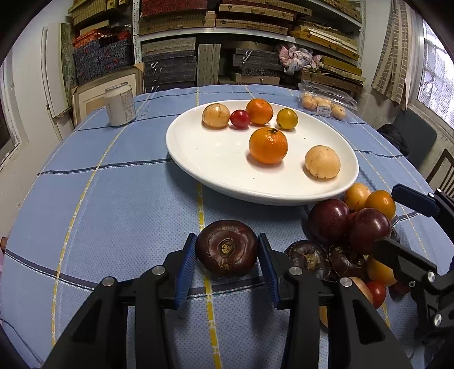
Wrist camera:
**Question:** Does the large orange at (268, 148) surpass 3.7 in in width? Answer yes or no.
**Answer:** No.

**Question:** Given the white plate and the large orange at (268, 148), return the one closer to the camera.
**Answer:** large orange

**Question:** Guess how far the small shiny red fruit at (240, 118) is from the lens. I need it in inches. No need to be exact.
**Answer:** 10

